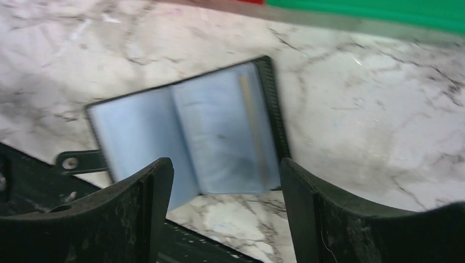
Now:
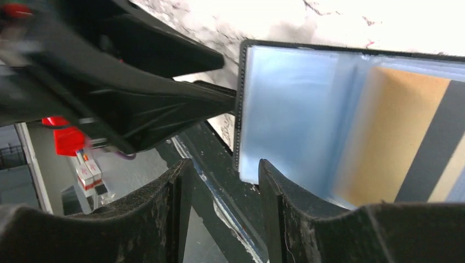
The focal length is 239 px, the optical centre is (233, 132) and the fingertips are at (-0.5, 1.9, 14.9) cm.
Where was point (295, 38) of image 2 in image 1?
[134, 86]
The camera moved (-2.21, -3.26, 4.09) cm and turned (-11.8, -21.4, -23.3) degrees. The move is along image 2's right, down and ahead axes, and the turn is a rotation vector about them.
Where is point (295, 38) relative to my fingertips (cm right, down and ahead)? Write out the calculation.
Same point in image 1: (134, 86)
Lens distortion: small
With the camera's turn undone = (134, 86) rotated by (11.8, 21.4, 23.3) degrees = (259, 19)
Disparity in x = 259 - 295 = -36 px
Pixels from centre = 259 - 233 = 26 px
Depth = (focal length * move right - pixels from centre * move ahead) / disparity = (239 * (-2.21) - 26 * 4.09) / (-36) = (-528.19 - 106.34) / (-36) = -634.53 / (-36) = 17.6 cm
Right of the camera = (x - centre x) * depth / focal length = (295 - 233) * 17.6 / 239 = 4.6 cm
Down from the camera = (y - centre y) * depth / focal length = (38 - 132) * 17.6 / 239 = -6.9 cm
Offset = (right, down, depth) - fingertips = (4.6, -6.9, 17.6) - (-0.5, 1.9, 14.9) = (5.1, -8.8, 2.7) cm
Between the fingers? no
